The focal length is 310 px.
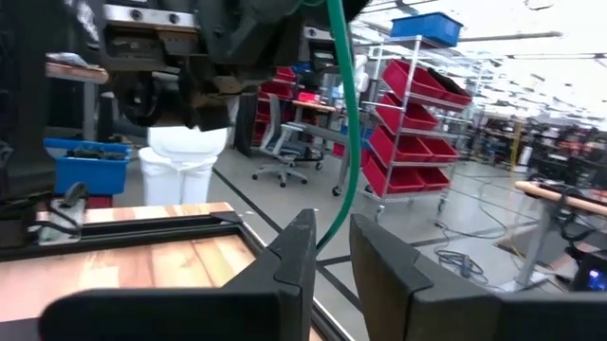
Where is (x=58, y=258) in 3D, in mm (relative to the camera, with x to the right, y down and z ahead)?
(-395, 138, 486)

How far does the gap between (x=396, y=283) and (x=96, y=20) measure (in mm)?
197

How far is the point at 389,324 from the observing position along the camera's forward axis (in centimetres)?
7.0

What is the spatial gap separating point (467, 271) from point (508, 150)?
13.265 feet

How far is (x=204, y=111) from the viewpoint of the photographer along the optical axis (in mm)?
308

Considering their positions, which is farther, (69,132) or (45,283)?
(69,132)

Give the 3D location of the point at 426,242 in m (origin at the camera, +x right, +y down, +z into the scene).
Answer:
(1.082, 0.621, 2.722)

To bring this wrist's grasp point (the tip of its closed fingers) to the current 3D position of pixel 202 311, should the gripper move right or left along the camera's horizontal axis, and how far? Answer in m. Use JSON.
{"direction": "left", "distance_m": 0.022}

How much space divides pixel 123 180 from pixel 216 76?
6.156ft

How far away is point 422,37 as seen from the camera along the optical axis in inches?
106.12

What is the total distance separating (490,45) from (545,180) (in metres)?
3.75

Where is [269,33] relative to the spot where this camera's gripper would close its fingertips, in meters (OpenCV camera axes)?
(-0.031, -0.100, 0.070)

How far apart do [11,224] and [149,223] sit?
206mm

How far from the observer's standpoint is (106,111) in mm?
2777

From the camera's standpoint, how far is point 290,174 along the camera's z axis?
404.1 centimetres

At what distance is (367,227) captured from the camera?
0.09m

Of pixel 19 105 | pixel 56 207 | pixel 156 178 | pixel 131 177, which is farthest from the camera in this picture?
pixel 131 177

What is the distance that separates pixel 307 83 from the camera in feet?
14.06

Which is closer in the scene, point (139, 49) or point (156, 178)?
point (139, 49)

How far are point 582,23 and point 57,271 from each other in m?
5.76

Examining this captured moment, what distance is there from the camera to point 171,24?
183 mm

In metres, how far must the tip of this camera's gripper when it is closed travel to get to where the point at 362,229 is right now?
0.02

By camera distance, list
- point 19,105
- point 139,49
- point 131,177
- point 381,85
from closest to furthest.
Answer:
point 139,49, point 19,105, point 131,177, point 381,85

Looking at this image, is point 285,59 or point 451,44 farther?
point 451,44

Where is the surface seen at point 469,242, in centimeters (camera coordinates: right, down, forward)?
(155.3, 66.0, 288.2)

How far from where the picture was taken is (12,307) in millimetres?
382

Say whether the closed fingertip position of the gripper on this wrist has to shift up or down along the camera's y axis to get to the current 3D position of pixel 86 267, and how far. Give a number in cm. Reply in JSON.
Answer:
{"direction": "down", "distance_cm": 13.1}
